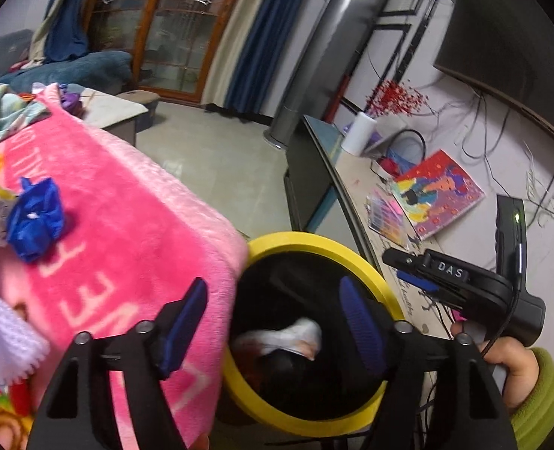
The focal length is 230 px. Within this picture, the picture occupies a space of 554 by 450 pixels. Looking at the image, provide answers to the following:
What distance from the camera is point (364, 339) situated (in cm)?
8.3

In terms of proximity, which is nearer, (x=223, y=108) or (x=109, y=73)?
(x=109, y=73)

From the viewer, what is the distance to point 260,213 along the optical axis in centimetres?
114.9

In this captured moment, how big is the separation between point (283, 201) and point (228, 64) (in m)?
1.283

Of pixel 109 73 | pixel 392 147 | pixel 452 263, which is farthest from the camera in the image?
pixel 109 73

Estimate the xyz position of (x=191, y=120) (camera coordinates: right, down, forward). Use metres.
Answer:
(-0.686, -0.842, 1.638)

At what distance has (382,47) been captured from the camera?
3.715 ft

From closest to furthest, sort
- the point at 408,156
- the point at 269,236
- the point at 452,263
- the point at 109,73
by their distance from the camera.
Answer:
1. the point at 452,263
2. the point at 269,236
3. the point at 408,156
4. the point at 109,73

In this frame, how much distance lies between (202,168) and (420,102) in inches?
45.89

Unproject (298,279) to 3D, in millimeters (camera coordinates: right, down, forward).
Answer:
(33, 83, 348)

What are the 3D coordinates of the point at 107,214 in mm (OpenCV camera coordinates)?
(-160, -10, 176)

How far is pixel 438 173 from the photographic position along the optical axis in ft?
2.294

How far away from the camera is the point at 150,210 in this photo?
0.199 metres

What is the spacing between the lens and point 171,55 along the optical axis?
1642mm

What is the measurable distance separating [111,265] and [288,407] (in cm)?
21.3

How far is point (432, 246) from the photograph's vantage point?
668mm

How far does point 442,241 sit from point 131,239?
2.980ft

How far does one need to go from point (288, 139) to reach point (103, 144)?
5.391 feet

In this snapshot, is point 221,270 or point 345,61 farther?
point 345,61

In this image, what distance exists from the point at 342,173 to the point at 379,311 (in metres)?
0.741

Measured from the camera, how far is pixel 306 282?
0.354 m

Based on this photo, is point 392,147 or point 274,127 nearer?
point 392,147

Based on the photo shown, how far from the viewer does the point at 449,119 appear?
0.677 m
